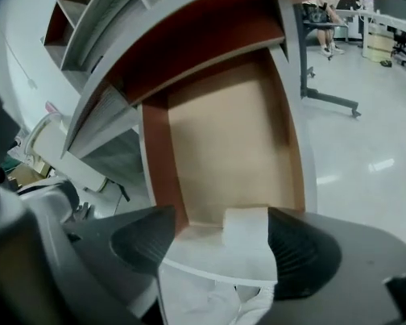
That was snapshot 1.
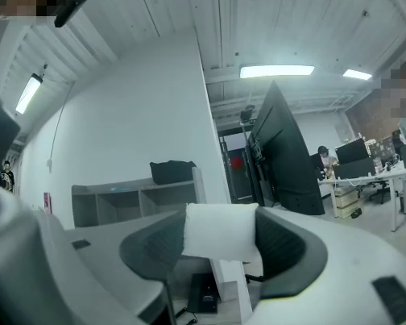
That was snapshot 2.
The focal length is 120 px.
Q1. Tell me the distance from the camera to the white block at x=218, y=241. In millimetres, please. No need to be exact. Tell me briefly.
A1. Approximately 108 mm.

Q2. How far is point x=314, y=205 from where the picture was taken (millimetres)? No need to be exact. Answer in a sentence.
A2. I'd say 400 mm.

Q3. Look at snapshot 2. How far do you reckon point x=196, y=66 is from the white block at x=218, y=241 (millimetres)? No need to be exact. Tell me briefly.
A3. About 1021 mm, straight-line.

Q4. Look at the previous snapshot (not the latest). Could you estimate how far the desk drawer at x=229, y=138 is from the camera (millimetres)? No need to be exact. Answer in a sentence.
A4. I'd estimate 172 mm.

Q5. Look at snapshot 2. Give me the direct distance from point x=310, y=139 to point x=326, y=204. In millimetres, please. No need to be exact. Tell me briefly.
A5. Around 1907 mm.

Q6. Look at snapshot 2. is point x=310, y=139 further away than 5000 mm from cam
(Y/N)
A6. N.

